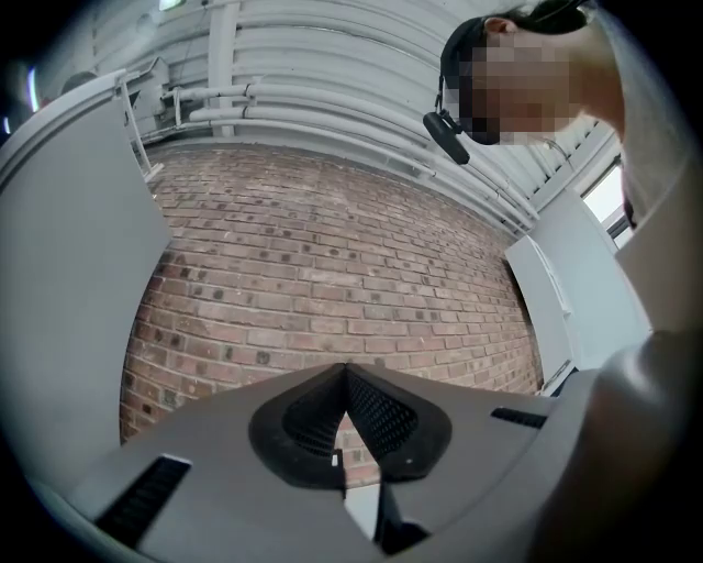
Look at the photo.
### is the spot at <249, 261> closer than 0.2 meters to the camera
No.

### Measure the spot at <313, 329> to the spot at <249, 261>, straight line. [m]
Approximately 0.340 meters.

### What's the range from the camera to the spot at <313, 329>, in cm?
Approximately 50.8 centimeters.

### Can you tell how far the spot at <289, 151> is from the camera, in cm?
Approximately 100.5 centimeters.

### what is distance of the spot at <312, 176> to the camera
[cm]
Approximately 90.2 centimeters.

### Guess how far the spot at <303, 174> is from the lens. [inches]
Approximately 35.0 inches.

